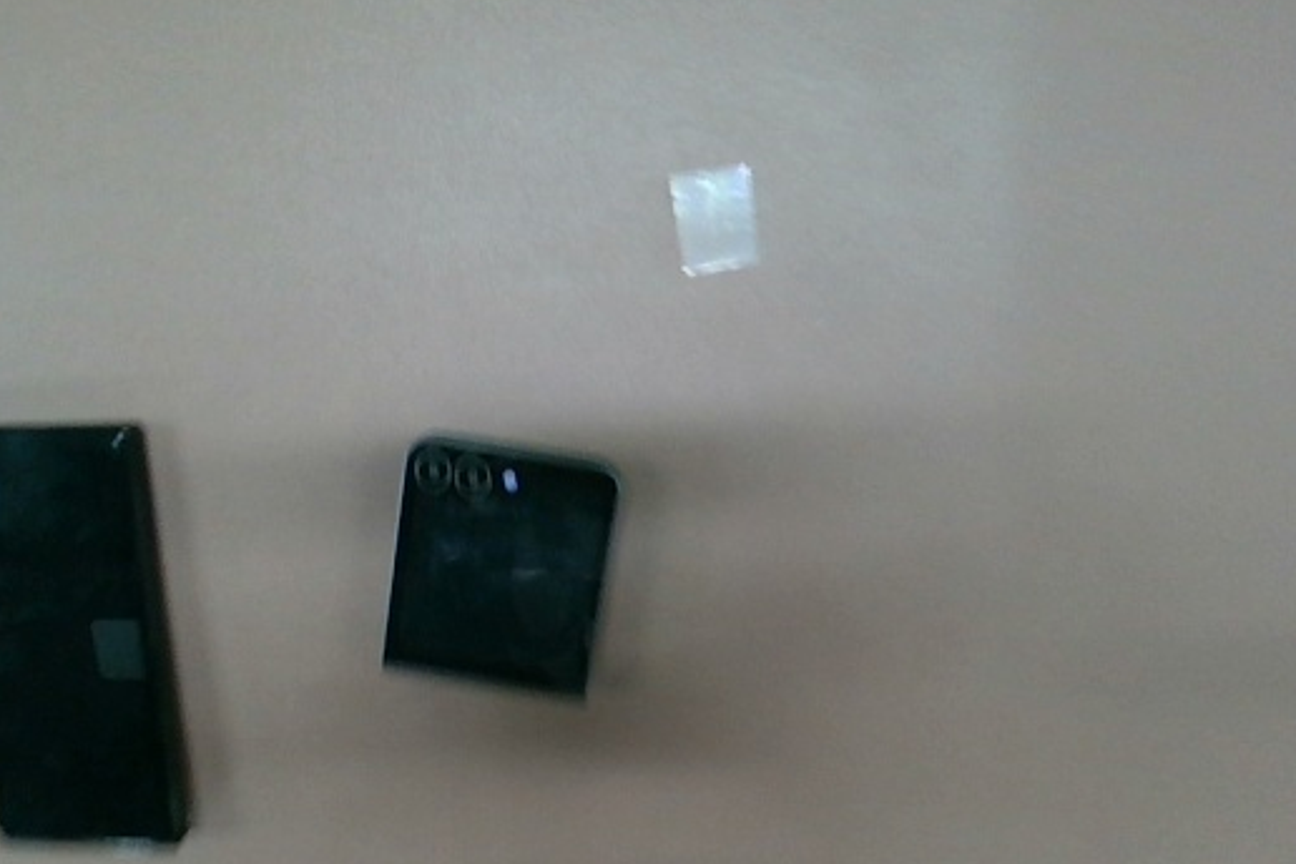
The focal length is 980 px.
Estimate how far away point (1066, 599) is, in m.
0.331
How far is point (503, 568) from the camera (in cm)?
32.5
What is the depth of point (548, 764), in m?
0.356
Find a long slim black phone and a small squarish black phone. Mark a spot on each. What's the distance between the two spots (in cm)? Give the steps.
Long slim black phone: pixel (66, 629), depth ≈ 34.3 cm
Small squarish black phone: pixel (503, 568), depth ≈ 32.5 cm
Gap across the image ≈ 15.7 cm
Depth gap = 34.3 - 32.5 = 1.8 cm
Total distance = √(gap across the image² + depth gap²) = √(15.7² + 1.8²) = 15.8 cm
